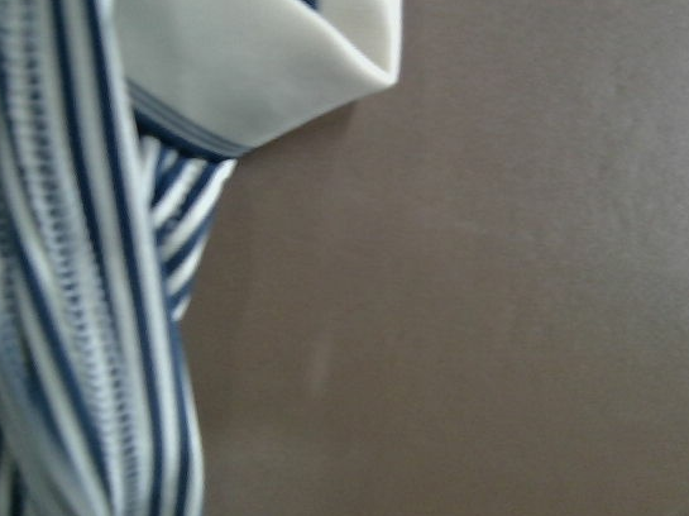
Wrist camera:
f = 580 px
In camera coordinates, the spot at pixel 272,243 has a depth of 0.144 m.
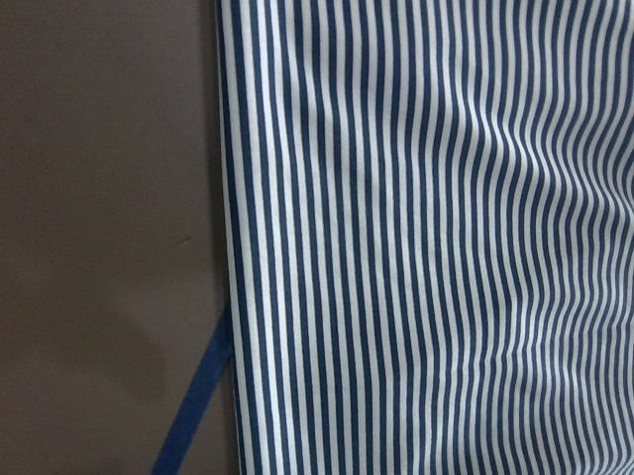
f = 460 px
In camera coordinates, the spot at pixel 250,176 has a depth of 0.166 m.
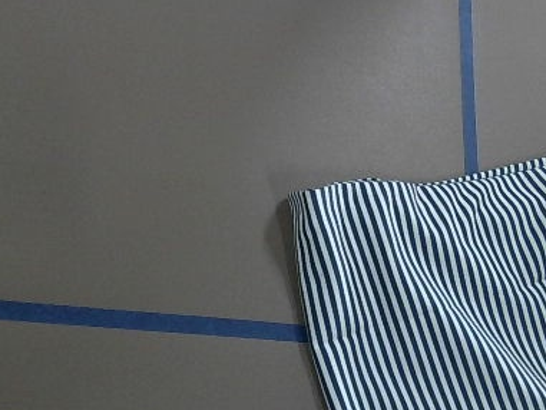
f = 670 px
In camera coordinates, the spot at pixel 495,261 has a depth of 0.424 m.
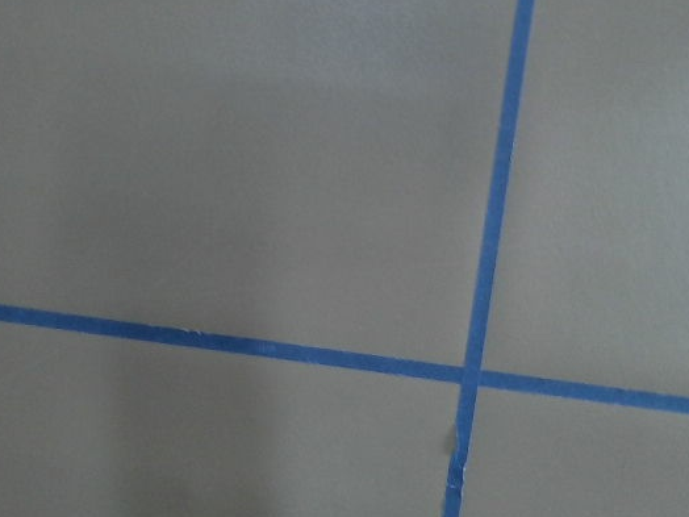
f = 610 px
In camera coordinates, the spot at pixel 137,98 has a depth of 0.355 m.
